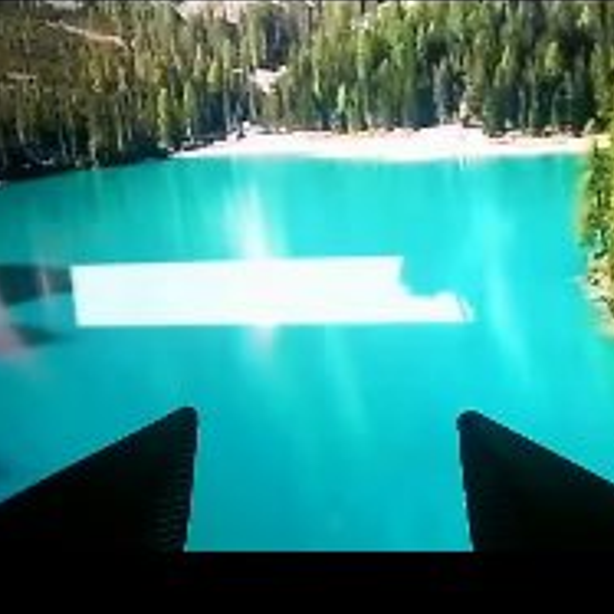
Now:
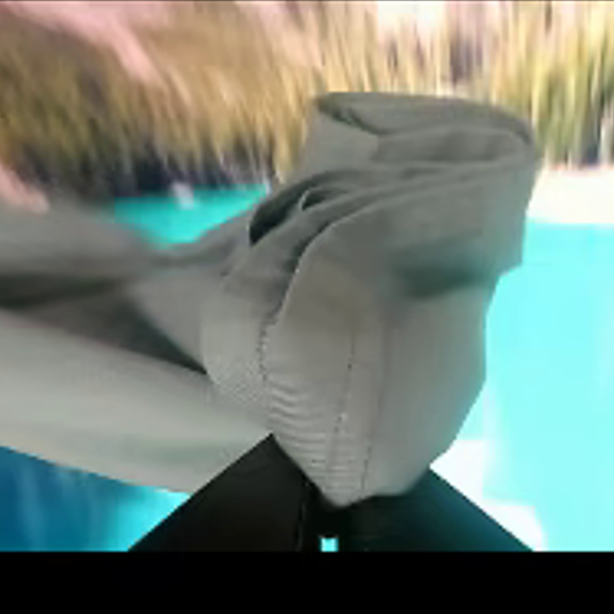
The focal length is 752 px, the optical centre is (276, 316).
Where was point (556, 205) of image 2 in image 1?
[392, 148]
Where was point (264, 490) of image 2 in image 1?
on the gripper
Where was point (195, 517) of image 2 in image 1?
on the gripper
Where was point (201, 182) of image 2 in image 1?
[15, 161]
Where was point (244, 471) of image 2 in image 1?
on the gripper
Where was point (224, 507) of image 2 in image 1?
on the gripper
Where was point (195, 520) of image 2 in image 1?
on the gripper
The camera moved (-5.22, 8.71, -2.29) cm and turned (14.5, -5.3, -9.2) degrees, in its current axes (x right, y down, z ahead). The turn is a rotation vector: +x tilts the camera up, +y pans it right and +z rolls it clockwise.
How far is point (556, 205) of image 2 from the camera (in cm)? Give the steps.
Match in image 1: (392, 148)
Lens distortion: small
Without the rotation = (392, 148) rotated by (-14.5, 5.3, 9.2) degrees = (472, 365)
Parallax in y = 365 - 205 = 160 px
Pixels from centre = 365 - 316 = 49 px
Depth = (focal length × move down - pixels from centre × move ahead) / parallax = (752 × 8.71 - 49 × (-2.29)) / 160 = (6549.92 - (-112.21)) / 160 = 6662.13 / 160 = 41.6 cm
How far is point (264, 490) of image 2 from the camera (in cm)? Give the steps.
Match in image 1: it moves with the camera, so can't triangulate
Depth by eye ≈ 11.9 cm
